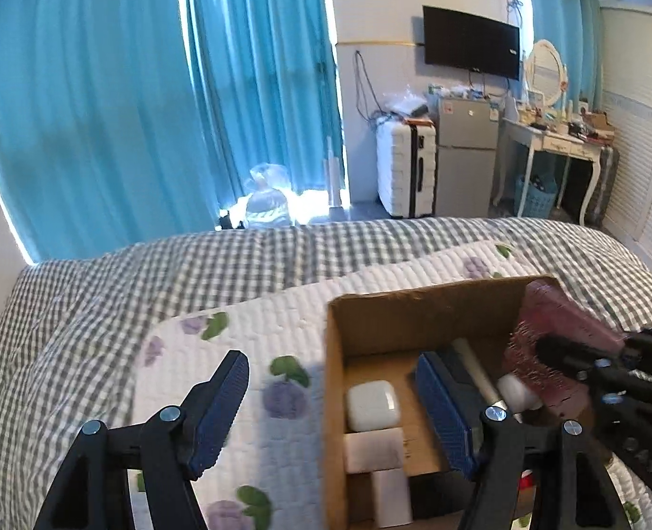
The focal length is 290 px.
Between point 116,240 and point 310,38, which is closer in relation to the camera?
point 116,240

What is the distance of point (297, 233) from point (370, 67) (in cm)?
165.3

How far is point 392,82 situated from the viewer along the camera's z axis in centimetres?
158.2

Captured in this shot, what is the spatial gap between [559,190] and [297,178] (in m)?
2.116

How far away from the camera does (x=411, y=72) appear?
1.522 meters

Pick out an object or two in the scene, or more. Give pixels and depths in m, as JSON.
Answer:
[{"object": "white earbud case", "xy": [372, 404], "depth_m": 0.242}, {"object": "white suitcase", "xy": [407, 168], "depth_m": 1.538}, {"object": "floral quilt", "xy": [257, 335], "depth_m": 0.321}, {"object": "small fridge", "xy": [466, 159], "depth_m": 1.503}, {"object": "open cardboard box", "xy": [381, 311], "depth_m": 0.233}, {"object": "dressing table", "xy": [561, 140], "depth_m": 1.253}]

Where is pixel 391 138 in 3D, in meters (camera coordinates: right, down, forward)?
(0.347, -0.688, 1.448)

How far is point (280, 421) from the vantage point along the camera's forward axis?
0.249m

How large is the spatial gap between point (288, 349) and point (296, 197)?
6.308 ft

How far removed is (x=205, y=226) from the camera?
1704 millimetres

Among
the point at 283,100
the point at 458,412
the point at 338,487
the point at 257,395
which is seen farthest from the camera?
the point at 283,100

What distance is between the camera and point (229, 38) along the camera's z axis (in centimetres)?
142.1

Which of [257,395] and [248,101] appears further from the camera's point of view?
[248,101]

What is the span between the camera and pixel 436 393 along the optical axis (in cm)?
9.0

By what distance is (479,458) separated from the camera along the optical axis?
0.058 m

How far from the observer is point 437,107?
135.7 centimetres

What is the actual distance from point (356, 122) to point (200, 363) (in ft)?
6.054

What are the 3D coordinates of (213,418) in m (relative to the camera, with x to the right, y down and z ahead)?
(-0.035, 0.047, 0.077)
